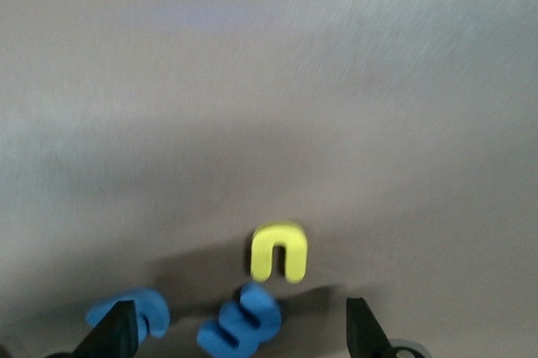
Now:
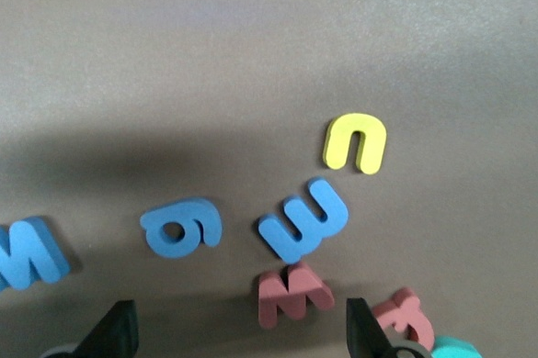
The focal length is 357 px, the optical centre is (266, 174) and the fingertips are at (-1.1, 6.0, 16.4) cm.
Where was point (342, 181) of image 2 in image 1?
[271, 286]
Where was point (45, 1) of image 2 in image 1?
out of view
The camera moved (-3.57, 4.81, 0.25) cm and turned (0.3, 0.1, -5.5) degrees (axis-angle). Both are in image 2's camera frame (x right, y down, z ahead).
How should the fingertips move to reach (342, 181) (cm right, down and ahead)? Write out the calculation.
In image 1: (271, 286)
Lens distortion: small
Without the rotation = (271, 286) rotated by (-0.3, -0.1, 5.5) degrees = (260, 288)
Shift in y = 288 - 181 = 107 px
Pixels from centre = 288 - 174 = 114 px
Depth = (focal length * move down - pixels from centre * move ahead) / shift = (357 * 4.81 - 114 * 0.25) / 107 = (1717.17 - 28.5) / 107 = 1688.67 / 107 = 15.8 cm
Right of the camera = (x - centre x) * depth / focal length = (342 - 266) * 15.8 / 357 = 3.4 cm
Down from the camera = (y - centre y) * depth / focal length = (181 - 174) * 15.8 / 357 = 0.3 cm
Offset = (right, down, depth) - fingertips = (3.4, 0.3, 15.8) - (-1.1, 6.0, 16.4) = (4.5, -5.7, -0.6) cm
Is that point where the fingertips would close? no
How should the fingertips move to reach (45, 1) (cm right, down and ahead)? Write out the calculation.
In image 1: out of view, so can't triangulate
Depth ≈ 14.4 cm
Right of the camera = (x - centre x) * depth / focal length = (45 - 266) * 14.4 / 357 = -8.9 cm
Down from the camera = (y - centre y) * depth / focal length = (1 - 174) * 14.4 / 357 = -7.0 cm
Offset = (right, down, depth) - fingertips = (-8.9, -7.0, 14.4) - (-1.1, 6.0, 16.4) = (-7.8, -13.0, -2.0) cm
Is that point where the fingertips would close? no
